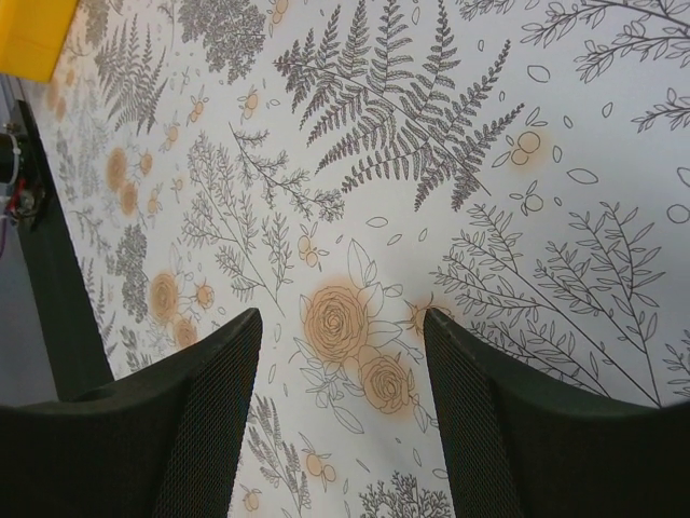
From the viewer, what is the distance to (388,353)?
201 millimetres

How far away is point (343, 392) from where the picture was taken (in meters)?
0.216

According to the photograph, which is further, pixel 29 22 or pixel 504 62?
pixel 29 22

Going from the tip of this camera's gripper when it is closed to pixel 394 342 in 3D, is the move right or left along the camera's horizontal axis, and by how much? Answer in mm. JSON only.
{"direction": "right", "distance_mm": 24}

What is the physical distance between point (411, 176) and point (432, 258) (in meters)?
0.040

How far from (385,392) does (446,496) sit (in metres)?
0.050

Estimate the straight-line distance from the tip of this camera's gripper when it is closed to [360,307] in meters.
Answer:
0.063

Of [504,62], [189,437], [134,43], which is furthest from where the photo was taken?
[134,43]

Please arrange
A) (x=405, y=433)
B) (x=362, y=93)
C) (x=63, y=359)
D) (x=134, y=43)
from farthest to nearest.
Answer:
(x=63, y=359) > (x=134, y=43) > (x=362, y=93) > (x=405, y=433)

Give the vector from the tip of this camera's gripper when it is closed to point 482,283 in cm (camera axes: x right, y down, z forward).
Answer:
(5.8, -1.1, 2.5)

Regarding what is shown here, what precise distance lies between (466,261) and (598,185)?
0.056 metres

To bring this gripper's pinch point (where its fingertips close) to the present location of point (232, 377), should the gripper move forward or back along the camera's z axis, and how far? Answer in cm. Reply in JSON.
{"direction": "back", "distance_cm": 3.7}

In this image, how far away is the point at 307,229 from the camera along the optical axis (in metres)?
0.236

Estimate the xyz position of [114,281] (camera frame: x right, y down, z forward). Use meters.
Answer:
(-0.208, 0.016, 0.379)

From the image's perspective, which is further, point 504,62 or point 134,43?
point 134,43

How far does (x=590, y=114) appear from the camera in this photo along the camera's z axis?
152mm

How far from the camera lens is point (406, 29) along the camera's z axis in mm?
202

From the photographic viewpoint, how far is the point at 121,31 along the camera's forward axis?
0.393m

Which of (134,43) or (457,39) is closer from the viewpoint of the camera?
(457,39)

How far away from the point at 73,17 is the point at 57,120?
11.4 cm

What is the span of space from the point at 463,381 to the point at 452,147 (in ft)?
0.384

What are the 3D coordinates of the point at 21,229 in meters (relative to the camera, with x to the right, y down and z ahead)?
(-0.430, -0.046, 0.555)

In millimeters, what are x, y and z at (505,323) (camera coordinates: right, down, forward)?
(64, 24, 168)

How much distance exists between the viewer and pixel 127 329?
360mm

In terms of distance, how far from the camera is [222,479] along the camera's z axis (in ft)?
0.341

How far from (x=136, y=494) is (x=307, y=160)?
0.646 feet

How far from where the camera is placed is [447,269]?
0.184 m
